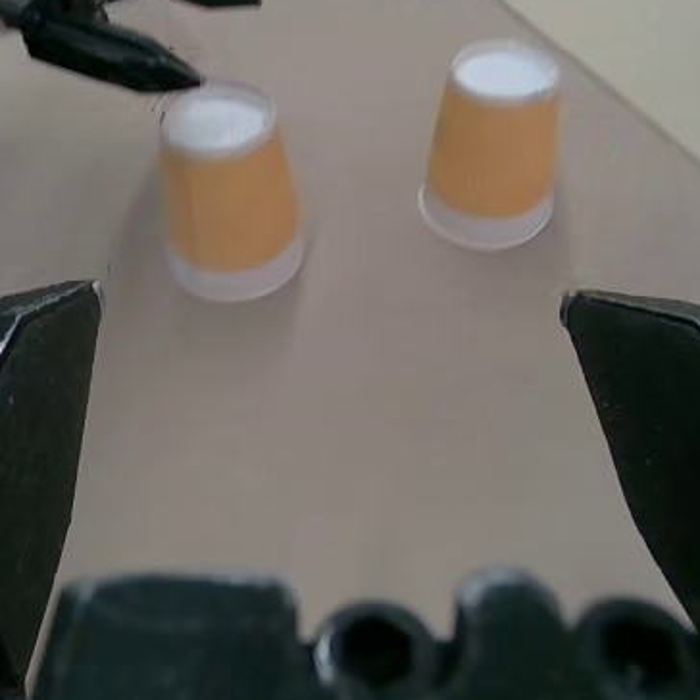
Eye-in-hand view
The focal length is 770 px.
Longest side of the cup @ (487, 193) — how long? Approx. 10.3 centimeters
